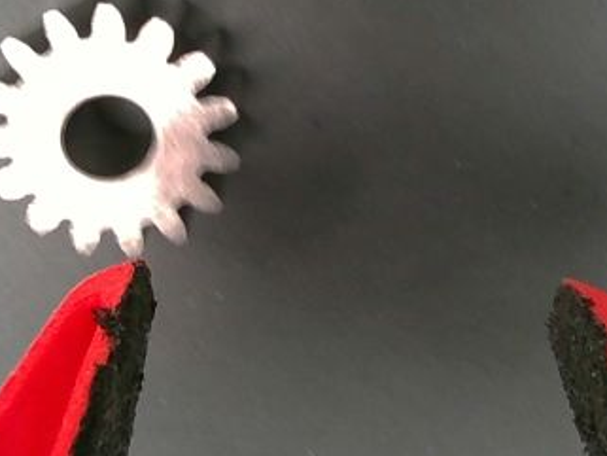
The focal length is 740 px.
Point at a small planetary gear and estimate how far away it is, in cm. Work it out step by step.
Pixel: (97, 67)
Endpoints: (105, 4), (105, 229)
Span in the image = 229 - 4 = 225 px
Physical span: about 3.7 cm
Distance from the camera = focal length * physical span / span in the image = 740 * 3.7 / 225 = 12.2 cm
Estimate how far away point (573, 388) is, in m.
0.09
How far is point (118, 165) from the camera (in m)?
0.12
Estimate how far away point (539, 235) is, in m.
0.15
